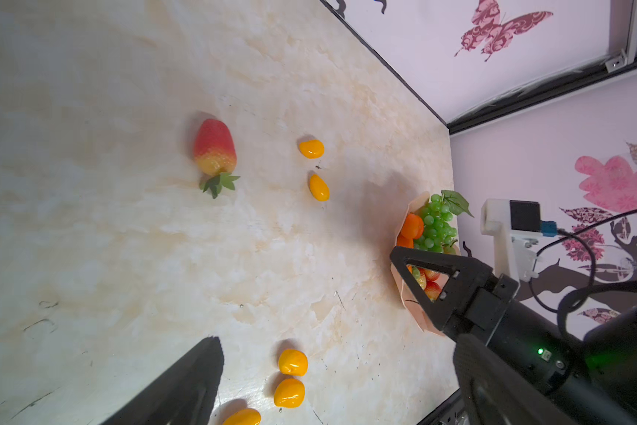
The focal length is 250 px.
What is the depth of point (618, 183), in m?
0.603
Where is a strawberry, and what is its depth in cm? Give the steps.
Location: (215, 154)
Edges: (206, 120), (222, 186)
Size in pixels = √((222 - 206)² + (186 - 120)²) = 68 px
True size ≈ 6.8 cm
Distance from the camera = focal length × true size / size in pixels = 250 × 6.8 / 68 = 25.0 cm
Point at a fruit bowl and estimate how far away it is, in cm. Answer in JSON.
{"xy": [419, 201], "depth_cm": 48.2}
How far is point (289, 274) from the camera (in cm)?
31.3
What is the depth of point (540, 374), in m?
0.190
